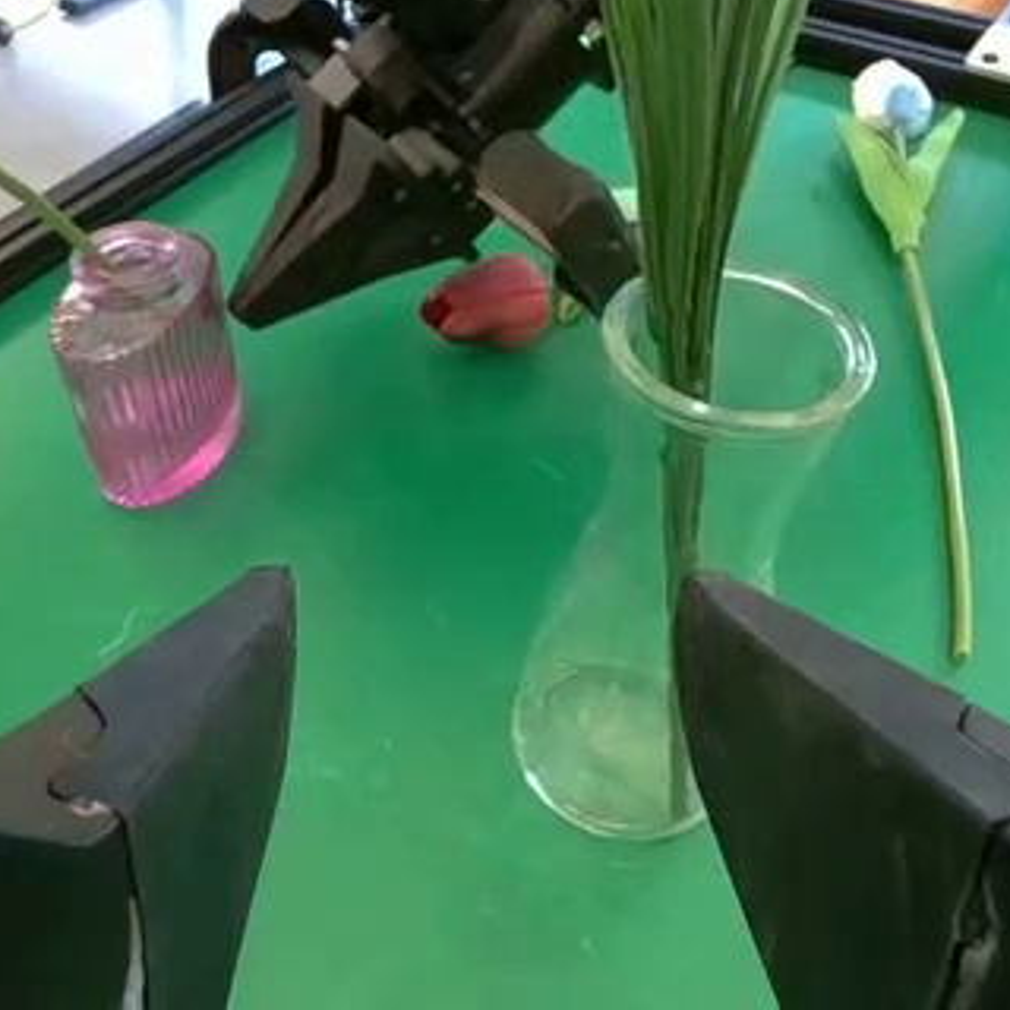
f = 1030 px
1. If this photo were mirrored left to right, would the small pink bottle at <140, 326> end up on the right half?
Yes
2. To shove the small pink bottle at <140, 326> toward the middle of the image, which side of it do you press on, left or right?
Left
3. Dragging both straight at the camera, does the small pink bottle at <140, 326> reach it after the vase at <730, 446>?
Yes
4. To push the vase off the farther of the photo's left and right edges, which side of it do I poke, right or left?
Right
5. In the OpenGL convention, where the camera looks down the negative z axis, which object has the more negative z value, the vase or the small pink bottle at <140, 326>?
The small pink bottle
